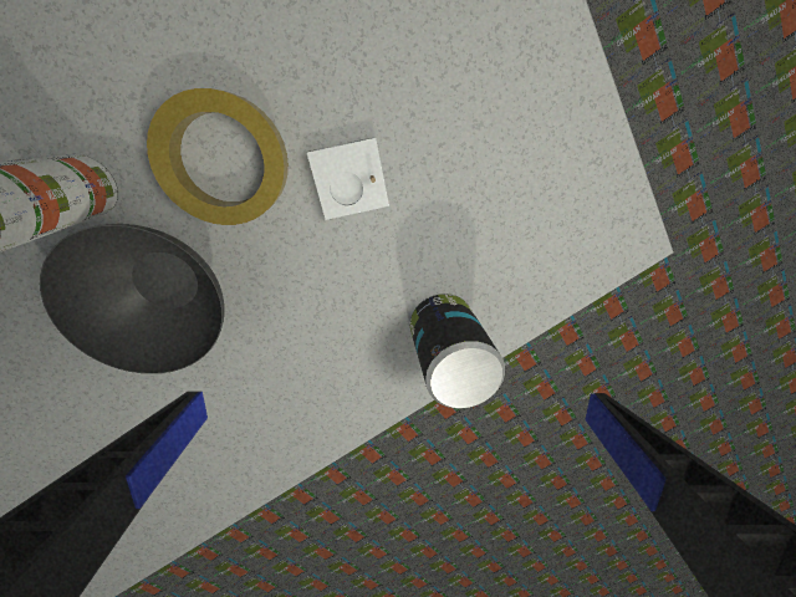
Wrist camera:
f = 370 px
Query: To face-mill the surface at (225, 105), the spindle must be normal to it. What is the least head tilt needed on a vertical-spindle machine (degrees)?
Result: 0
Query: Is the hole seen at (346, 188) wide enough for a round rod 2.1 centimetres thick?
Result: yep
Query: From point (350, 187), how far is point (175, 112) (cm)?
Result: 14.9
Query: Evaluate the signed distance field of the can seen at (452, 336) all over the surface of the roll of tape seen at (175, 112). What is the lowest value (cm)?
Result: 18.2
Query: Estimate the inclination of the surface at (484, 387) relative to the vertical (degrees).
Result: 90
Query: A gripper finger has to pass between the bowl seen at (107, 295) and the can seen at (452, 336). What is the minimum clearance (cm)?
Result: 18.5
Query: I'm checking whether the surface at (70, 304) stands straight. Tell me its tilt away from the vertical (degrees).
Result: 25
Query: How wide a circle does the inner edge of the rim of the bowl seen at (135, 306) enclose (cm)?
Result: 14.1
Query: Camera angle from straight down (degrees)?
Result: 26
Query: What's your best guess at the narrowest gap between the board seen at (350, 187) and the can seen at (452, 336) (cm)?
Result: 11.2
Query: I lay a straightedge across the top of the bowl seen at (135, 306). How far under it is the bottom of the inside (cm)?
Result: 5.7
